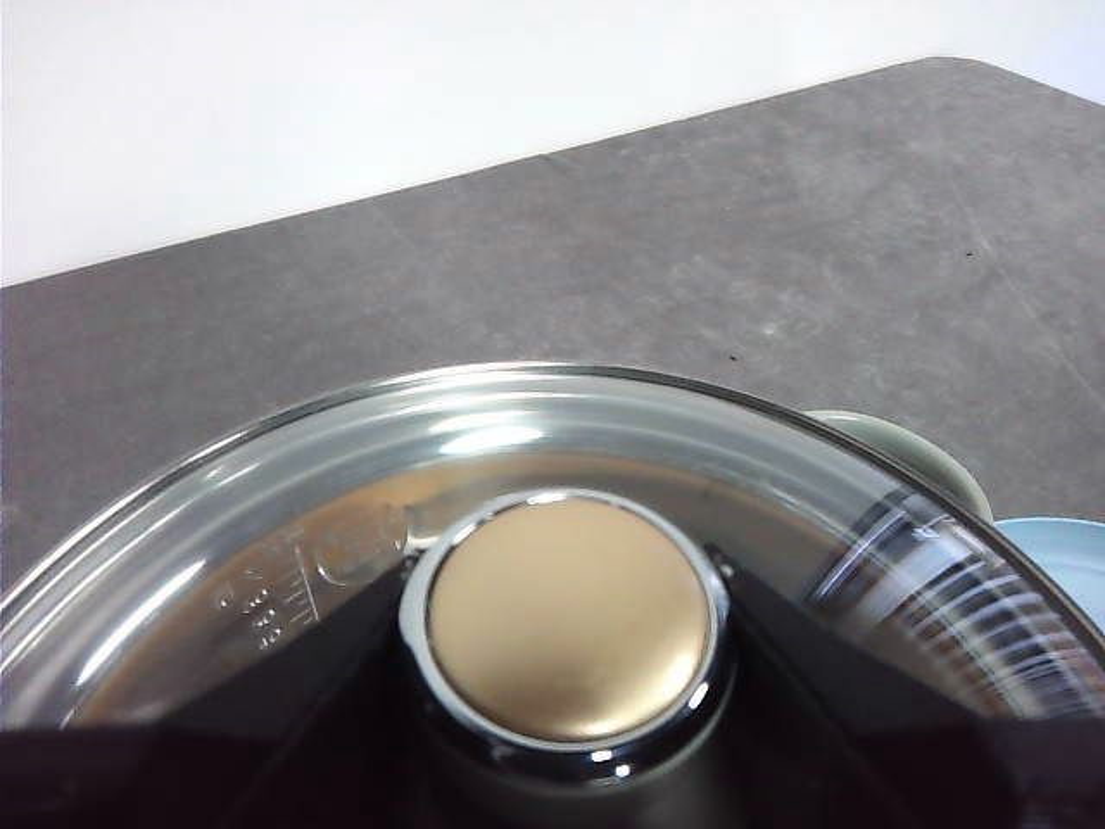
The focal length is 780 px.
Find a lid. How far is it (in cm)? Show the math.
Position in the image: (216, 562)
Edge pixels: (52, 553), (1017, 553)
Size in the image = 1017 - 52 = 965 px
Actual size ≈ 19.5 cm
Distance from the camera = focal length × actual size / size in the image = 780 × 19.5 / 965 = 15.8 cm
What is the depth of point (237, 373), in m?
0.437
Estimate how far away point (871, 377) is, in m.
0.451
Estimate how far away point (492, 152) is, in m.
0.632
